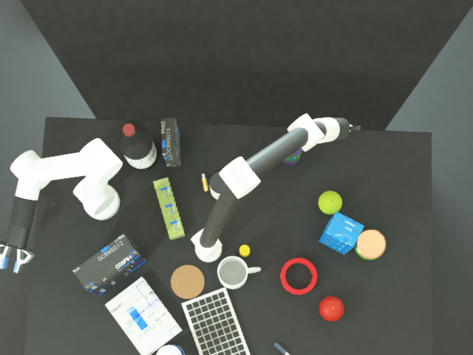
In this photo, of the spot at (x=241, y=171) and the book at pixel (x=143, y=317), the one closer to the camera is the spot at (x=241, y=171).
The distance between the lens and the box at pixel (x=171, y=142) is 2.15 meters.
The photo places the can at pixel (x=370, y=244) at a depth of 2.23 meters.
Of the spot at (x=377, y=252) and the spot at (x=217, y=73), the one in front from the camera's view is the spot at (x=377, y=252).
Measured from the camera, the spot at (x=292, y=75) is 2.57 meters away.
The camera is separated from the spot at (x=147, y=283) by 2.25 meters.
The box at pixel (x=171, y=142) and the book at pixel (x=143, y=317) sit about 0.49 meters from each other.
Relative to the camera, the spot at (x=38, y=173) sits at a depth of 2.05 meters.
